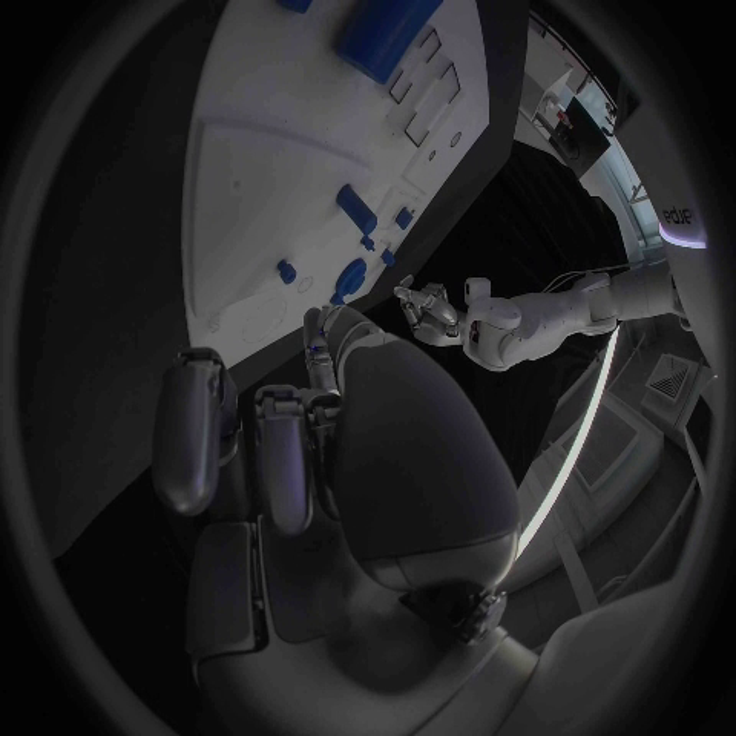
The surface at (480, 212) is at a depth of 900 mm.
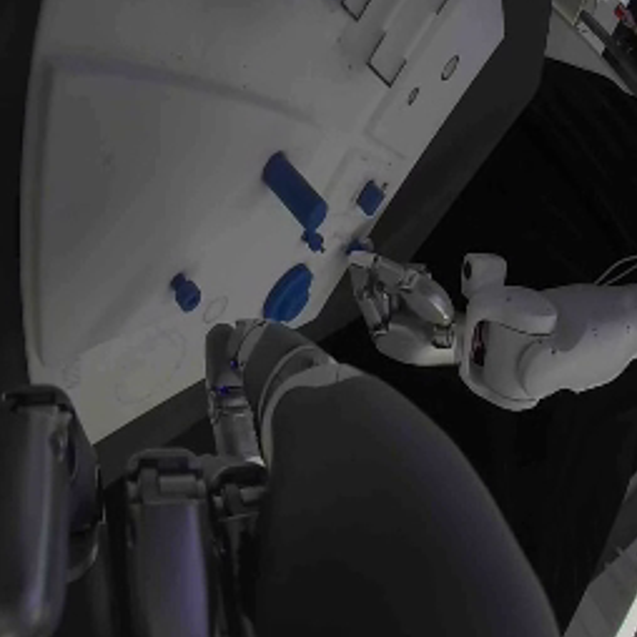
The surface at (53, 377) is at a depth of 147 mm.
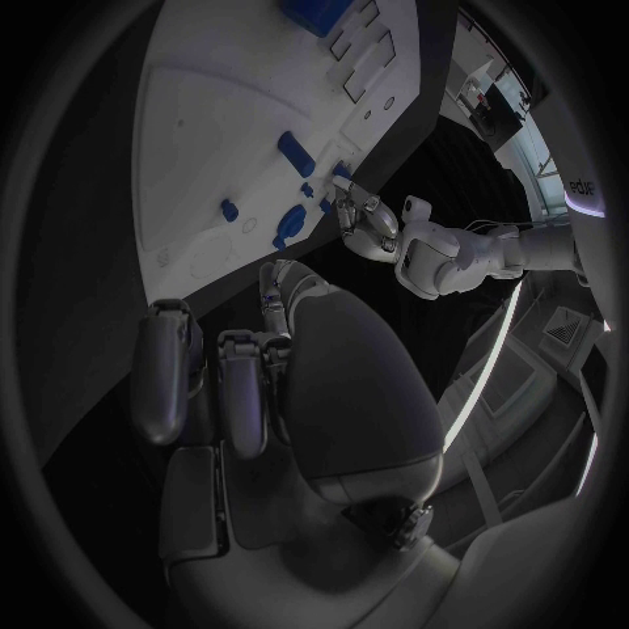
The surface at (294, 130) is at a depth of 128 mm.
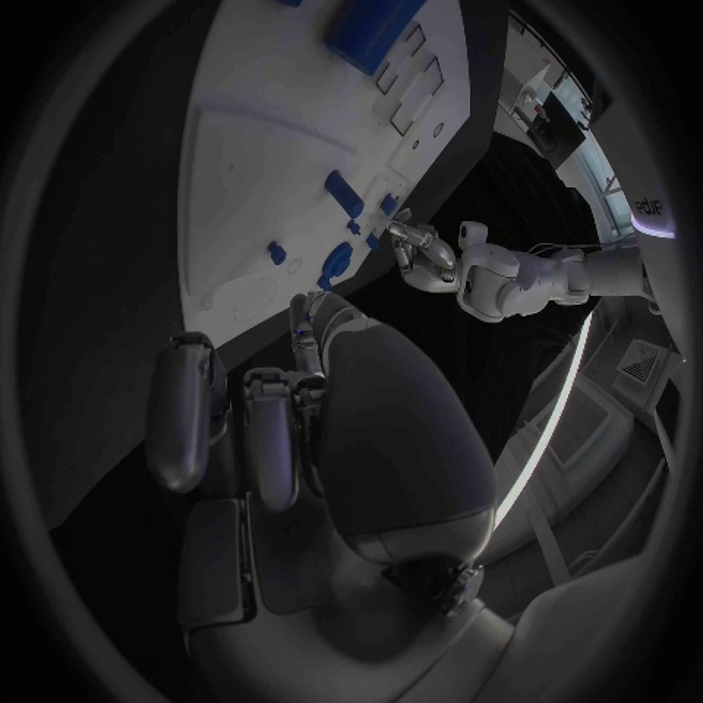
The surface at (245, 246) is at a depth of 135 mm.
